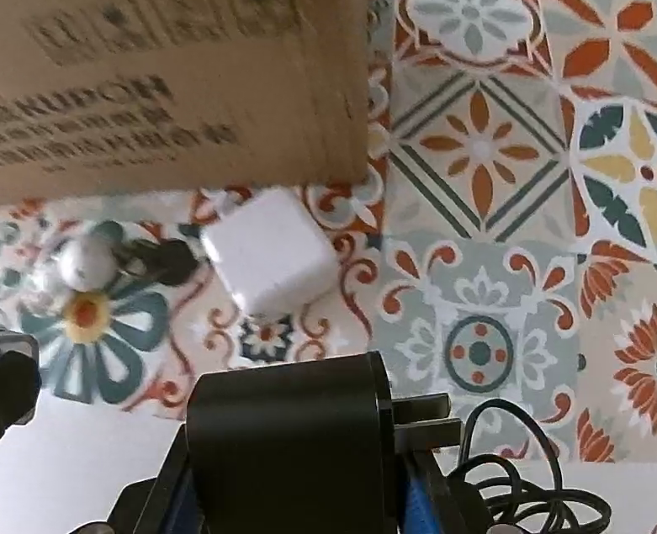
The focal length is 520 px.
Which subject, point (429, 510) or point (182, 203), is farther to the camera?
point (182, 203)

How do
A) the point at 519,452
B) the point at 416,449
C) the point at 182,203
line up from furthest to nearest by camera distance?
the point at 182,203
the point at 519,452
the point at 416,449

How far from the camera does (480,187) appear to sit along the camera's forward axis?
9.11 inches

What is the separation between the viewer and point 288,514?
0.313 feet

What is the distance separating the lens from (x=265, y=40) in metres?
0.14

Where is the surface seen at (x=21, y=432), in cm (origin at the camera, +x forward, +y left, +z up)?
(21.4, 15.1, -8.0)

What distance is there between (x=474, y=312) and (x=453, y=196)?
5.5 cm

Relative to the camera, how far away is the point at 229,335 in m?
0.22

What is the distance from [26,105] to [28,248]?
0.11 metres

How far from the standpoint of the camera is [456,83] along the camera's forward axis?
0.25 meters

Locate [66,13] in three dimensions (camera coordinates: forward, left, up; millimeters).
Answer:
(123, 74, 75)

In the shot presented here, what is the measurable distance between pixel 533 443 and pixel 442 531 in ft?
0.46

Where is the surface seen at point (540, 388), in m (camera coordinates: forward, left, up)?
(0.199, -0.089, -0.049)

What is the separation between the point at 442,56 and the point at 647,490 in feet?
0.77

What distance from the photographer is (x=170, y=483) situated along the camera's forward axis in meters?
0.09

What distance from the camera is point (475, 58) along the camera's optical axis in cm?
25.8

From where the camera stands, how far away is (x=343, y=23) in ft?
0.45

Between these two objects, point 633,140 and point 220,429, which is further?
point 633,140

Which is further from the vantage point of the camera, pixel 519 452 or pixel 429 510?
pixel 519 452

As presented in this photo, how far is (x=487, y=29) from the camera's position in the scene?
26.5 centimetres

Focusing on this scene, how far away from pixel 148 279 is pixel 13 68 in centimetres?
11.8

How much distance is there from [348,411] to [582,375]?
14.9cm

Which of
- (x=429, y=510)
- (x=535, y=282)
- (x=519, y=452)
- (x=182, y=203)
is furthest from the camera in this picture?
(x=182, y=203)
